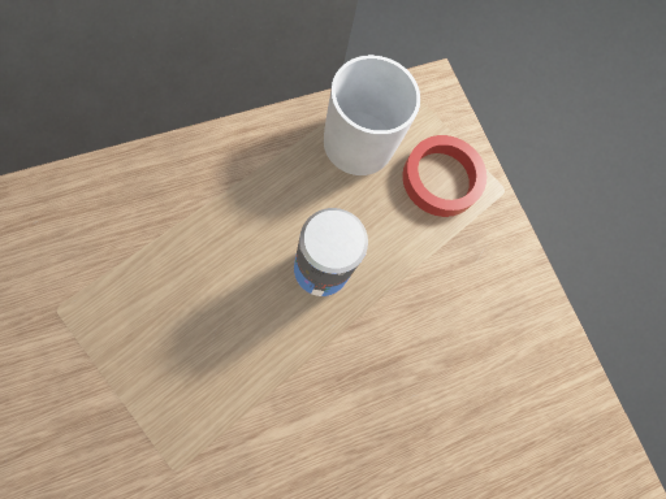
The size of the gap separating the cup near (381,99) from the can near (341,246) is 96 mm.
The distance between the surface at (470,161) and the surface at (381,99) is 139 mm.
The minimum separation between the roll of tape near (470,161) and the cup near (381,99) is 19 mm.
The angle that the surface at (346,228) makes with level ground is 0 degrees.
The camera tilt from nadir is 18 degrees.
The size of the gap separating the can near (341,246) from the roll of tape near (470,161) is 116 mm.
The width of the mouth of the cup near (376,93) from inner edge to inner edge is 91 mm.
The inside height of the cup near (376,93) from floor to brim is 104 mm.
